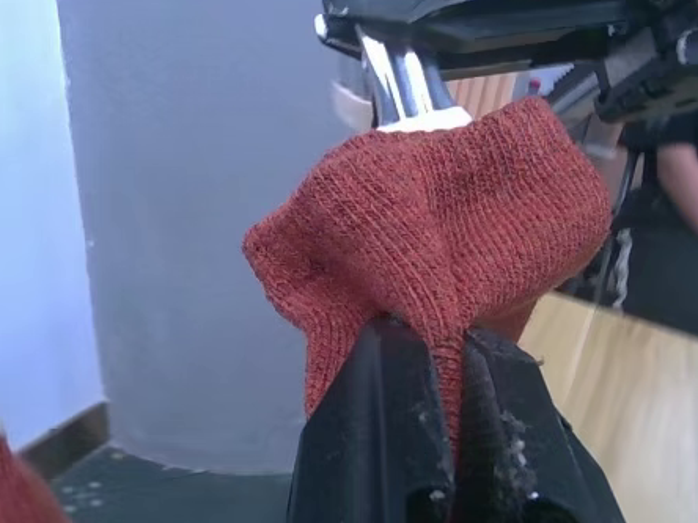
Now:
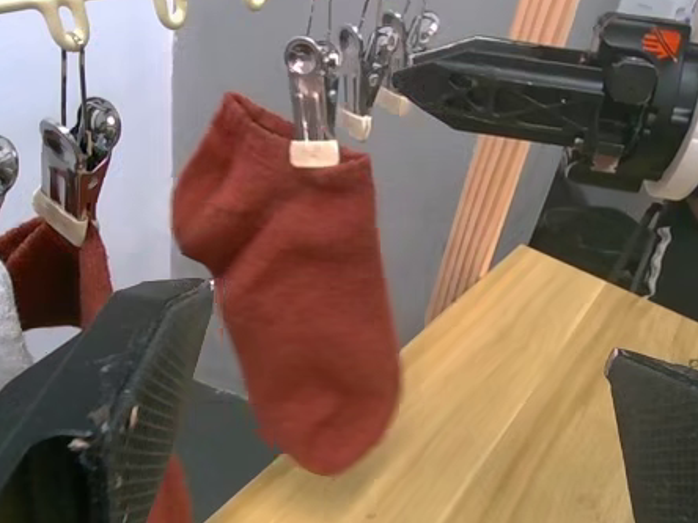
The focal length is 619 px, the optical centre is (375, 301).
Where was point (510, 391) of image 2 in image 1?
hidden
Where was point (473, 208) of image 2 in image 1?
hidden
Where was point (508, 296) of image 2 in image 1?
hidden
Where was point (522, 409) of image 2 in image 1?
hidden
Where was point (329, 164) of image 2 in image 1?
moved
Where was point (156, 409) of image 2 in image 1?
on the gripper
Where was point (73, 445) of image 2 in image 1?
on the gripper
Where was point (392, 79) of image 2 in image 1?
moved
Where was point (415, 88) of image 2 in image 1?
moved
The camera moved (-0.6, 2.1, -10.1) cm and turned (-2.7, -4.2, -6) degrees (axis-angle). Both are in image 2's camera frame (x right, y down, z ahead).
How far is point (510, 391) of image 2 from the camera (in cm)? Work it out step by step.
Match in image 1: hidden, so can't triangulate
Depth by eye ~ 44.1 cm
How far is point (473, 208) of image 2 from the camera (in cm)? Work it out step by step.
Match in image 1: hidden, so can't triangulate
Depth by eye ~ 58.0 cm
